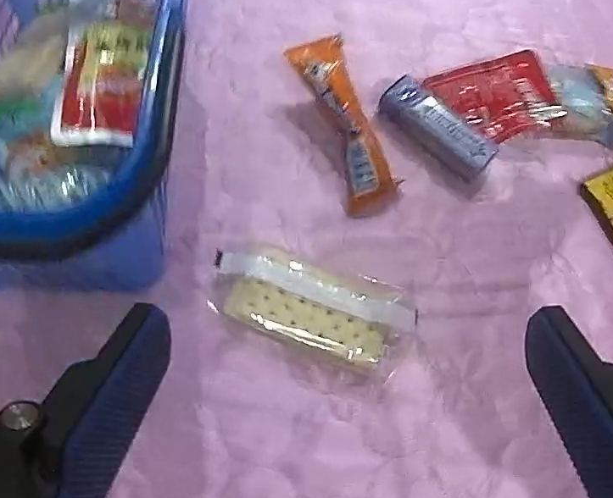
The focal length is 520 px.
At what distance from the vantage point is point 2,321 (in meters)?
0.251

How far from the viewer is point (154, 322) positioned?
110mm

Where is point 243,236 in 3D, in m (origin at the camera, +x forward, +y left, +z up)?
(0.282, 0.034, 0.006)

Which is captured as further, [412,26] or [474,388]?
[412,26]

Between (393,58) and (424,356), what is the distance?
203mm

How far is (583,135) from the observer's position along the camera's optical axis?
0.319 metres

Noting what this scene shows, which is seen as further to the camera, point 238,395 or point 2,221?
point 238,395

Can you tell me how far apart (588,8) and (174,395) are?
1.496 ft

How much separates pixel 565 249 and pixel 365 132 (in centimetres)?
14.4

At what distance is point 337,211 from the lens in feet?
0.959

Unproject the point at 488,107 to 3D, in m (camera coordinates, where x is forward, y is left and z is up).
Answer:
(0.313, -0.118, 0.090)

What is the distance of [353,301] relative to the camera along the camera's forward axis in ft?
0.848

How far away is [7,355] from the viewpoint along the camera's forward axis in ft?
0.803

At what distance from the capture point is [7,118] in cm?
26.1

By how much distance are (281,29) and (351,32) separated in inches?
1.99

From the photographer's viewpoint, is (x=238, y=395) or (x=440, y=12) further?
(x=440, y=12)

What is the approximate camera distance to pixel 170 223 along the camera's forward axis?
0.924ft

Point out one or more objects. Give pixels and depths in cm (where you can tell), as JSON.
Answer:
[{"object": "orange bar", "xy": [346, 124], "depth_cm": 28.6}, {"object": "blue-grey pack", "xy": [435, 129], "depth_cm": 29.7}, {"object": "clear cracker pack", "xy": [312, 315]}, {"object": "red pouch", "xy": [494, 95], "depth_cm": 31.4}]
